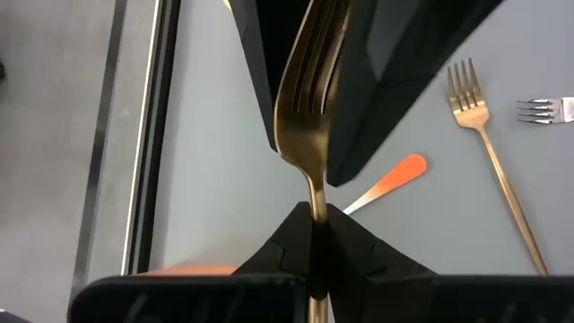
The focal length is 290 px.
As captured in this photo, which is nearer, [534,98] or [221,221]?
[534,98]

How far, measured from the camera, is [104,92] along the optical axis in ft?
4.828

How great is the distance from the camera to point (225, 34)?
13.14 inches

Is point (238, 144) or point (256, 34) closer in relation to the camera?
point (256, 34)

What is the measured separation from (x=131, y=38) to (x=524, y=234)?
1696 mm

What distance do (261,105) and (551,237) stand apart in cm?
27.9

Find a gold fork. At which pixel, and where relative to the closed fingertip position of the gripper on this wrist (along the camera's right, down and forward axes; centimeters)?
(309, 108), offset (-0.4, -3.6, -1.9)

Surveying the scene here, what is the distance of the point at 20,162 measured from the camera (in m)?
1.625

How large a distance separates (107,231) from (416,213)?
1.571 metres

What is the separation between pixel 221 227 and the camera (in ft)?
1.056

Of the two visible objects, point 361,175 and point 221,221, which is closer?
point 361,175

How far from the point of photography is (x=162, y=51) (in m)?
0.344

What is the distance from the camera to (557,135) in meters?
0.240

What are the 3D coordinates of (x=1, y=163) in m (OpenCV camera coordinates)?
(-1.669, -0.002, 1.667)

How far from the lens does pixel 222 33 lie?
13.18 inches

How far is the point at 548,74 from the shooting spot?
0.801 feet

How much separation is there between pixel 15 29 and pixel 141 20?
90.6cm

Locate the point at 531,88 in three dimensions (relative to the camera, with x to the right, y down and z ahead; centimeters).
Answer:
(20.8, -6.5, 24.7)
